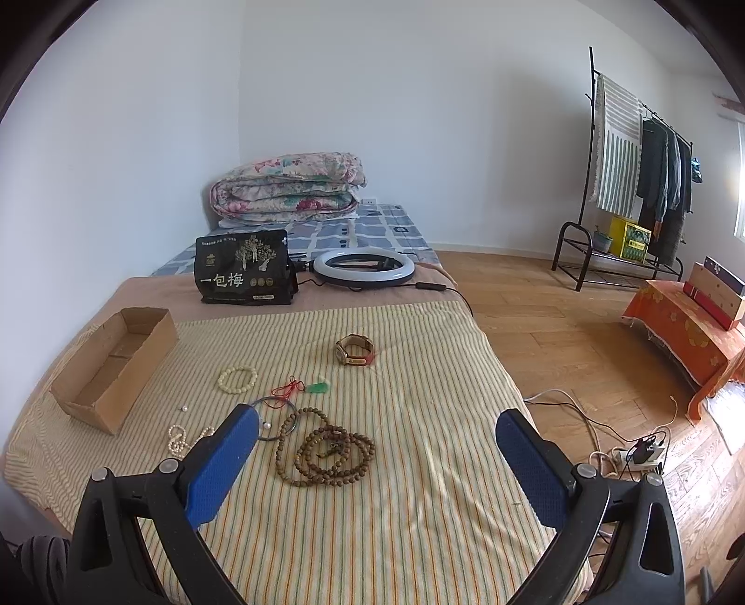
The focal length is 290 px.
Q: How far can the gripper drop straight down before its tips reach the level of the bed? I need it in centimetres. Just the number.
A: 18.6
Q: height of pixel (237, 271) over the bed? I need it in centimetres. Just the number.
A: 6.8
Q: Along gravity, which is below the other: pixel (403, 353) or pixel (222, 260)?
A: pixel (403, 353)
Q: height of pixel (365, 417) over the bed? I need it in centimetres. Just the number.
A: 0.0
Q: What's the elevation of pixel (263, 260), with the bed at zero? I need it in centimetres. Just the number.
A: 9.1
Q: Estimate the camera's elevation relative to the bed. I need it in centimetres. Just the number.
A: 28.7
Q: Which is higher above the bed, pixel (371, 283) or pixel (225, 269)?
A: pixel (225, 269)
